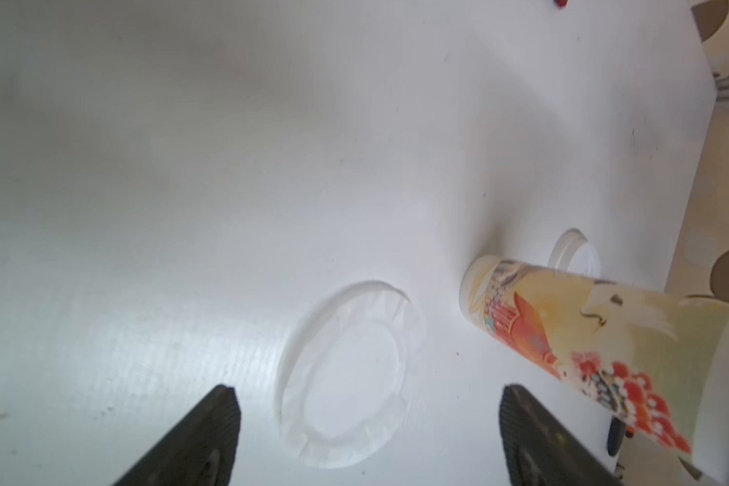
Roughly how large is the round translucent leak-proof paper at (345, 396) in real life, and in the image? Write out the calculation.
Physical span ≈ 12.4 cm
Edges: (329, 467), (373, 282)
Apparent span = √((373 − 329)² + (467 − 282)²) = 190 px
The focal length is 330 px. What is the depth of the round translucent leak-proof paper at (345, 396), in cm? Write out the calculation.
Distance = focal length × physical span ÷ apparent span = 330 × 12.4 ÷ 190 = 21.5 cm
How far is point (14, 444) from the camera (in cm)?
13.3
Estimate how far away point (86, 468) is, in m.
0.148
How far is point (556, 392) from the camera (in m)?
0.409
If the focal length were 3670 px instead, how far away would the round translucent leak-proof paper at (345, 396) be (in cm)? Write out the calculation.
Distance = focal length × physical span ÷ apparent span = 3670 × 12.4 ÷ 190 = 239.5 cm
